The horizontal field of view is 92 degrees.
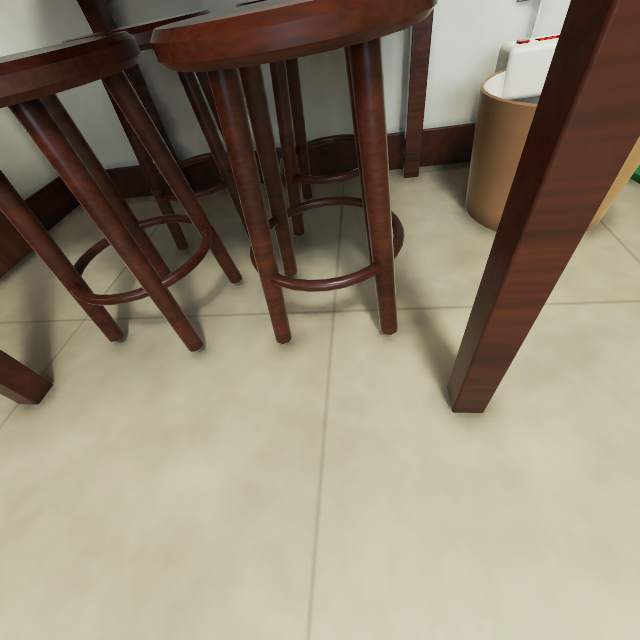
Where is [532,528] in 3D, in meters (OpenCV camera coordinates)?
(0.248, 0.243, 0.359)

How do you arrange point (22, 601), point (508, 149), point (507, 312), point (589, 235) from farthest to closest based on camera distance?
point (589, 235), point (508, 149), point (22, 601), point (507, 312)

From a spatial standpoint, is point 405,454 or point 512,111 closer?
point 405,454

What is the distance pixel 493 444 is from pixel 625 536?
14.7 centimetres

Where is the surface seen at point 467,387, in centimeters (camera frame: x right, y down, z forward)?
(19.3, 8.8, 40.3)

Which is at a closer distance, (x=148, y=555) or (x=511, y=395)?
(x=148, y=555)

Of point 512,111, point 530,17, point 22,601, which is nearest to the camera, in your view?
point 22,601

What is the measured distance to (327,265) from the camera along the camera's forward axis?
0.739 metres

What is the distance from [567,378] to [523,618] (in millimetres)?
317

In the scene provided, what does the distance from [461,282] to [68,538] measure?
772 millimetres

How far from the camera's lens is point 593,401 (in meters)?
0.443

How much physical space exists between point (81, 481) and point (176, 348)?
0.842ft

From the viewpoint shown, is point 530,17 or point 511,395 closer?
point 511,395

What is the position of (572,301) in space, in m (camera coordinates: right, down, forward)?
(0.464, -0.034, 0.566)

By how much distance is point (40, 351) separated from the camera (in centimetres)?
68.2

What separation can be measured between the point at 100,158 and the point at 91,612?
4.201ft

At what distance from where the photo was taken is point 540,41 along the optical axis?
2.187 feet

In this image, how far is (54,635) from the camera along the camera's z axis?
357 millimetres

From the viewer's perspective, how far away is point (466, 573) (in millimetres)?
341

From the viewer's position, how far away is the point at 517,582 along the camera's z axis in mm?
331

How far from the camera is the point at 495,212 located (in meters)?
0.705

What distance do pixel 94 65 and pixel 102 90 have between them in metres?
0.851

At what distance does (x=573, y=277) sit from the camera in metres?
0.603
